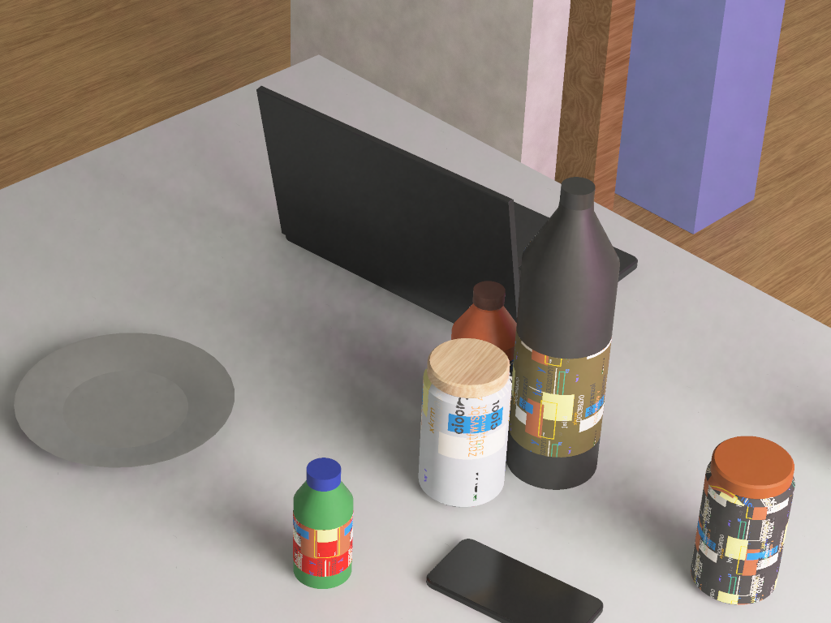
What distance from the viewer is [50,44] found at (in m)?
4.29

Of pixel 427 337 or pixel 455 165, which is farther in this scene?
pixel 455 165

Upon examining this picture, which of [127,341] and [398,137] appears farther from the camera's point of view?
[398,137]

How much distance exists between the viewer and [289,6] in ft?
14.67

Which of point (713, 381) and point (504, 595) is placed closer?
point (504, 595)

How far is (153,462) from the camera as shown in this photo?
1.89 meters

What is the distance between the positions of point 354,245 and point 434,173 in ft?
0.67

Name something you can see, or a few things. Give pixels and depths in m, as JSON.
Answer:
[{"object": "laptop", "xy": [393, 212], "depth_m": 2.062}]

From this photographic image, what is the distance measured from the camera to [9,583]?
69.81 inches

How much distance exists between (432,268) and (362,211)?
9.7 centimetres

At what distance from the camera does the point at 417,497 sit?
1887mm

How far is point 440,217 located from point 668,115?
1.75 m

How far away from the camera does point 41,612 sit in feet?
5.72

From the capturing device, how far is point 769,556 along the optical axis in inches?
68.92

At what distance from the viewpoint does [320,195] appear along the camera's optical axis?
6.997 feet

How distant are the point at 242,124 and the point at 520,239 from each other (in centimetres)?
41.3

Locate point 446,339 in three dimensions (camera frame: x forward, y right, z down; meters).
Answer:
(2.093, 0.032, 0.029)

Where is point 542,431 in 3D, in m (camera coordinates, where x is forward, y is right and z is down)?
(1.865, 0.118, 0.111)
